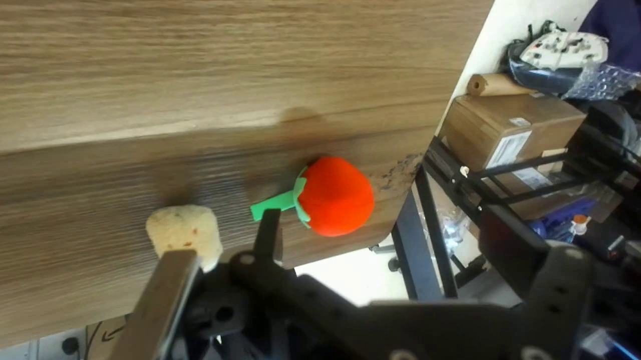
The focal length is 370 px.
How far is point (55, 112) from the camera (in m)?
0.16
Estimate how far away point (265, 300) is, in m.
0.10
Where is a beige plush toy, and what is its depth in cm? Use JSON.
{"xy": [181, 226], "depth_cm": 20.4}
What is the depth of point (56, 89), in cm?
15.6
